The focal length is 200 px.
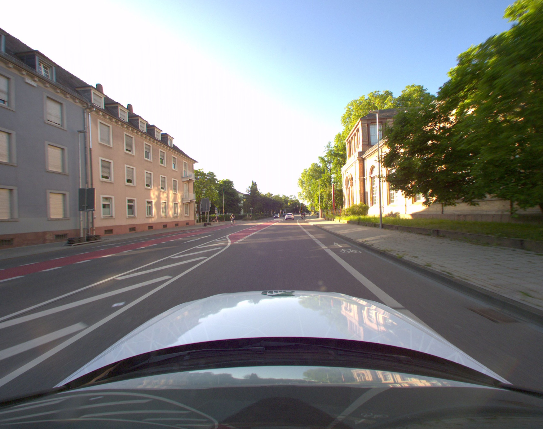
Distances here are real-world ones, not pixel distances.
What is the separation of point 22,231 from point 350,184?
38.1 m

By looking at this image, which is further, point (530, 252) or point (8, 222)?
point (8, 222)

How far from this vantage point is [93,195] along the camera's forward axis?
564 inches

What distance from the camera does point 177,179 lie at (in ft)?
101

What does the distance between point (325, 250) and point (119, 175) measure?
22071 mm

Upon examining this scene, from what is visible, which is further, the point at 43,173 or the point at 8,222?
the point at 43,173

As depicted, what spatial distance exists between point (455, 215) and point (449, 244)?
1042 cm

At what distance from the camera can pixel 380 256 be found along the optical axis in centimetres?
725

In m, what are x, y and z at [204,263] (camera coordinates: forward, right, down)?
(6.36, -2.21, 1.54)

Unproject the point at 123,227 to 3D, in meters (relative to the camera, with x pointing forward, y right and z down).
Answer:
(20.71, -15.43, 1.43)

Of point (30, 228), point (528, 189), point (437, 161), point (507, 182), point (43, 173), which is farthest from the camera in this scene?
point (43, 173)

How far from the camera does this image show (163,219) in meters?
27.1

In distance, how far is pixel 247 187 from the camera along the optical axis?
62.7 m

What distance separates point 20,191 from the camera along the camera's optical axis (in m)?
12.9

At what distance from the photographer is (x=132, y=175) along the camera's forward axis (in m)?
22.3

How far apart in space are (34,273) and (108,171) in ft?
56.1

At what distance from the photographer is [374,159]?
421 inches

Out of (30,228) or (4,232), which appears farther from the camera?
(30,228)

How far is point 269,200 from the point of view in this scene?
7803cm

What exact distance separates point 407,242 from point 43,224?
876 inches

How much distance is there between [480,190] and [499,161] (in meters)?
1.35

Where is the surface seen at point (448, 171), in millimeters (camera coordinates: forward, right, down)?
(8870, 7560, -1808)

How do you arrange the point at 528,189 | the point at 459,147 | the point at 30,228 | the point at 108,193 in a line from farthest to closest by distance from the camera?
the point at 108,193 → the point at 30,228 → the point at 528,189 → the point at 459,147
